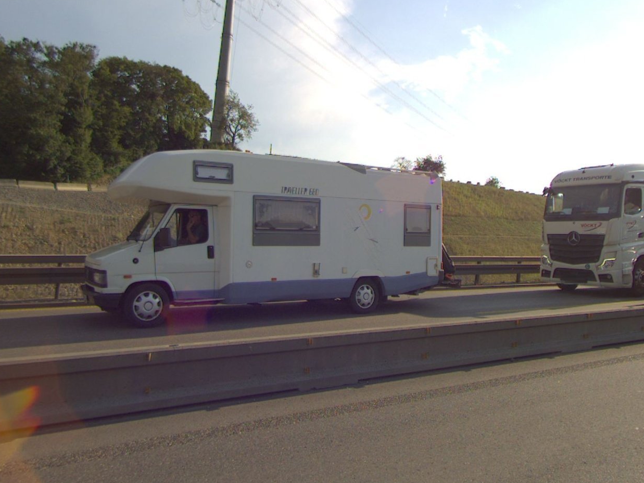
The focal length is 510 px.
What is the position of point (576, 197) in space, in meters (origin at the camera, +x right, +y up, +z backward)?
(8.41, 1.40, -16.92)

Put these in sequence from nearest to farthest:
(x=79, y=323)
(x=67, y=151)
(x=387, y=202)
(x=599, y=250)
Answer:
1. (x=79, y=323)
2. (x=387, y=202)
3. (x=599, y=250)
4. (x=67, y=151)

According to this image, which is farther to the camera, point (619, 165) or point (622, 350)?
point (619, 165)

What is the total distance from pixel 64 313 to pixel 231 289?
9.32 ft

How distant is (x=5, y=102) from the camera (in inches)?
2802

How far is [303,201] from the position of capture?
30.0 ft

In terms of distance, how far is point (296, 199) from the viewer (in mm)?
9127

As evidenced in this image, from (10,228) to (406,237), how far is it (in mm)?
57978

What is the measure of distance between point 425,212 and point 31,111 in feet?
247

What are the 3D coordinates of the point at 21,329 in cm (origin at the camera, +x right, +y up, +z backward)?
(-419, -118, -713)

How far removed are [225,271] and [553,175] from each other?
38.2 ft

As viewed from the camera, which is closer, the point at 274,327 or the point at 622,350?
the point at 622,350

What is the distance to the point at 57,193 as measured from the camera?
64851mm

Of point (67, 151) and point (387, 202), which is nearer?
point (387, 202)

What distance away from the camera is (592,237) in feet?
47.2

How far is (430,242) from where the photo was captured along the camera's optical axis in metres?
10.8

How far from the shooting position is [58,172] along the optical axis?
75.9 meters

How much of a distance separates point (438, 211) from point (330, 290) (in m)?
3.09

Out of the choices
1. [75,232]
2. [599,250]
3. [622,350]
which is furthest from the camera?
[75,232]

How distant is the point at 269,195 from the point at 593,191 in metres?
12.3

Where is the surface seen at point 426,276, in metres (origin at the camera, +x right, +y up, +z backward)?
(2.17, -0.69, -10.66)

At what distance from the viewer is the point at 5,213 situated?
57.3m

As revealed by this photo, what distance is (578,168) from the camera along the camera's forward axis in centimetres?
1510
